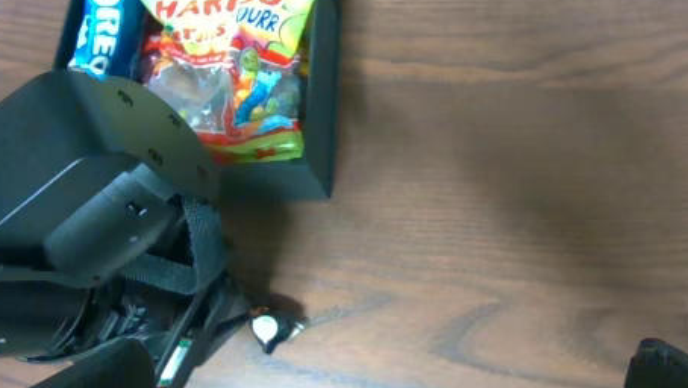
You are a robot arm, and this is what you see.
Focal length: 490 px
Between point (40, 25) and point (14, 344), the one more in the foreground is point (14, 344).
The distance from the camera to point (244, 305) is 0.314 meters.
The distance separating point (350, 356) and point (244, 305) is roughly 0.092 meters.
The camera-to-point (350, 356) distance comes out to 0.354 meters.
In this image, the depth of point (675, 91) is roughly 0.377 meters.
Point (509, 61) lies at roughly 0.407 meters from the camera.
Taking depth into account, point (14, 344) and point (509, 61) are 0.379 meters apart.
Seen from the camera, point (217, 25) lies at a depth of 0.362 meters.
